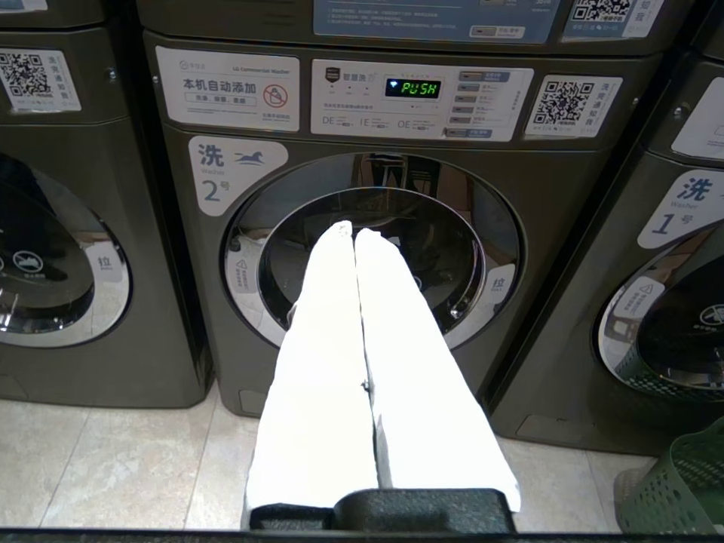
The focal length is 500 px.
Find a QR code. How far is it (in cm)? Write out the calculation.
Location: (21, 65)
Opposite edges: (0, 74), (47, 76)
Size in the image = √((47 − 0)² + (76 − 74)²) = 47 px
Real size ≈ 6.2 cm
Distance from the camera = focal length × real size / size in the image = 500 × 6.2 / 47 = 66.0 cm
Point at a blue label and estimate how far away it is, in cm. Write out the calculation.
Location: (356, 23)
Opposite edges: (314, 21), (553, 21)
Size in the image = 553 − 314 = 239 px
Real size ≈ 27.7 cm
Distance from the camera = focal length × real size / size in the image = 500 × 27.7 / 239 = 57.9 cm
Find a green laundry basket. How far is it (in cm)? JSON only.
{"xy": [711, 491], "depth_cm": 118.9}
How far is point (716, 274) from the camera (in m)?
0.815
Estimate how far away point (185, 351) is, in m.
1.172
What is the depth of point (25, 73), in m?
0.665
